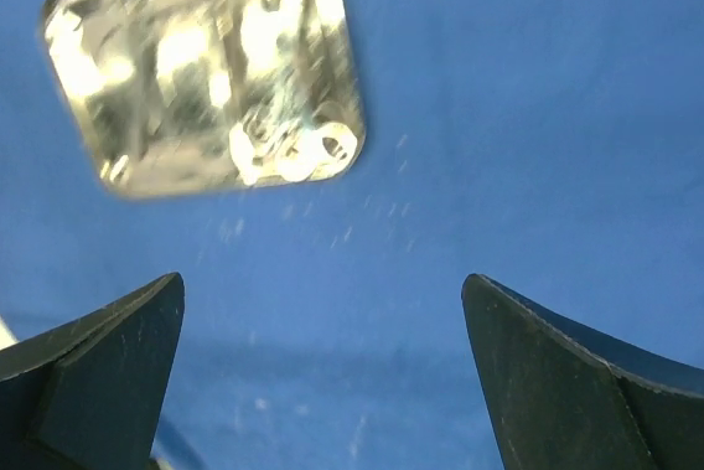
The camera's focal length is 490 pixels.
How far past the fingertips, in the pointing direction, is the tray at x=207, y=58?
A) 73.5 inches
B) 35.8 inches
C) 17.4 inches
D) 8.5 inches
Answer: D)
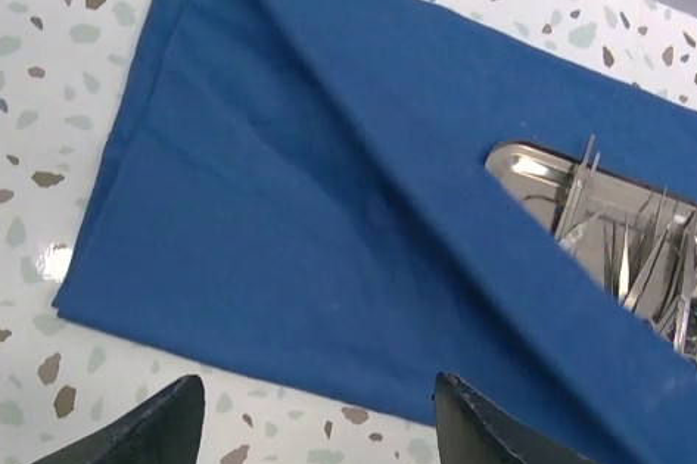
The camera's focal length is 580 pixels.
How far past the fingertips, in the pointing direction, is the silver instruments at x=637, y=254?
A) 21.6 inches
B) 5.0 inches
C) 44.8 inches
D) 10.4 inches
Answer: D)
